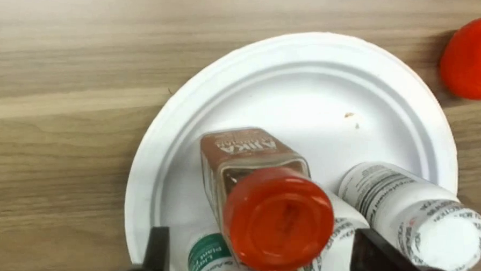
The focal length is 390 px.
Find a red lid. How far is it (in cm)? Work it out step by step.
Pixel: (277, 209)
Opposite edges: (232, 190), (320, 251)
Span in pixels = sqrt((320 - 232)^2 + (251 - 190)^2) = 107 px
Real span ≈ 4.4 cm
Distance = focal length * real span / span in pixels = 390 * 4.4 / 107 = 16.0 cm
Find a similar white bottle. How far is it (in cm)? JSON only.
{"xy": [415, 213], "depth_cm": 19.9}
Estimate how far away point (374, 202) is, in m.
0.226
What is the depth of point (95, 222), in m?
0.267
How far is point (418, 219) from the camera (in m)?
0.196
